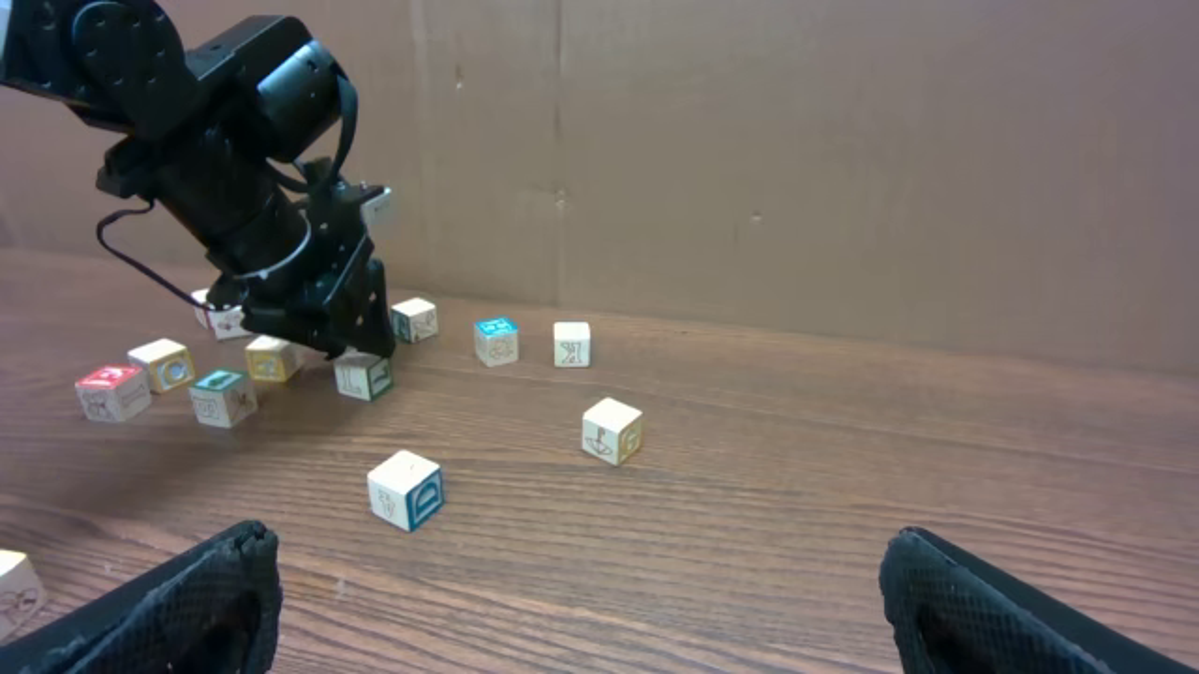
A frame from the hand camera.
Seen from the camera, does reaching the pale cube seen at (163, 356) from its right put the hand between the block seen at (405, 487) and the pale cube seen at (163, 356)? Format: JSON
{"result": "yes"}
If this photo were mirrored left-to-right, would the pale cube seen at (163, 356) appear on the right or left of the block seen at (405, 487)? Format: JSON
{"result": "right"}
